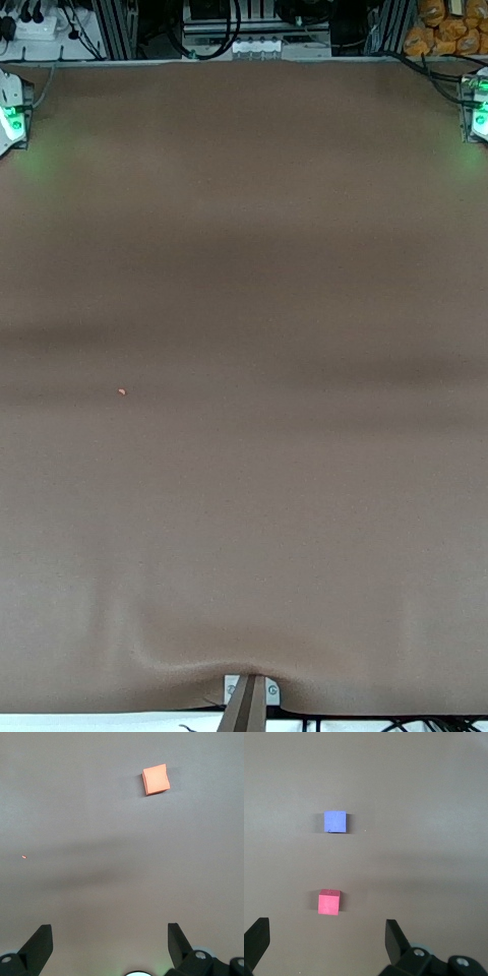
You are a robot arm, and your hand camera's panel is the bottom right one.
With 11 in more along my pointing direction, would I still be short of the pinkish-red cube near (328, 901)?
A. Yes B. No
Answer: A.
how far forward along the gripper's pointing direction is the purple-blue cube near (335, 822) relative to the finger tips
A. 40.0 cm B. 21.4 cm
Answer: A.
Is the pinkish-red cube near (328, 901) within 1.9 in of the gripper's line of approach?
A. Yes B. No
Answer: B.
